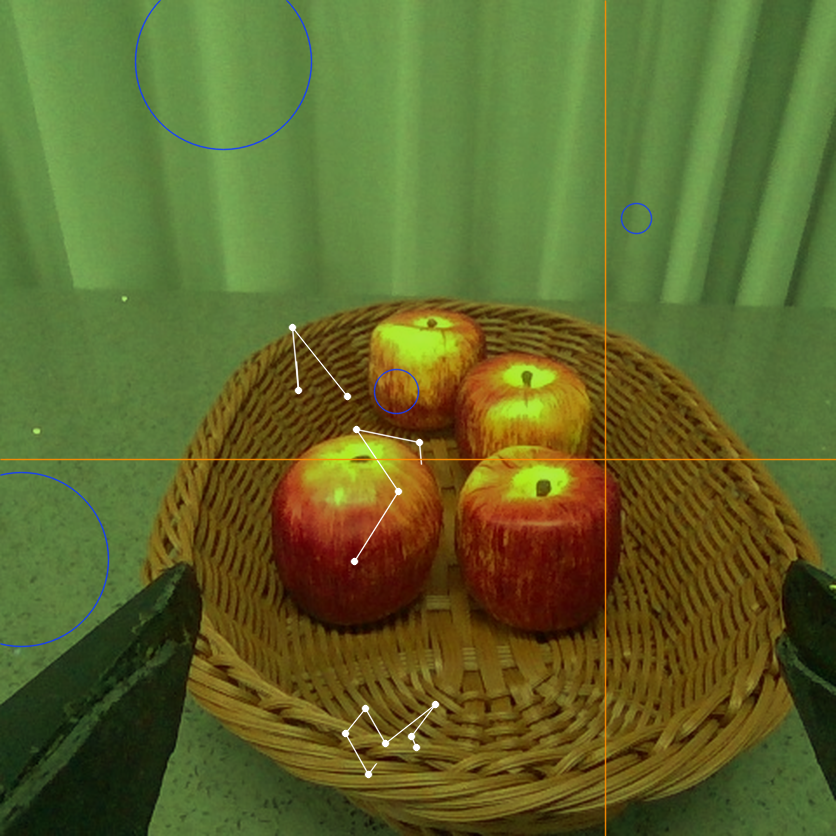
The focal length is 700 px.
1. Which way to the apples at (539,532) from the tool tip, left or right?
right
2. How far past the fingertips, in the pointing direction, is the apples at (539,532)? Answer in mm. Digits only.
119
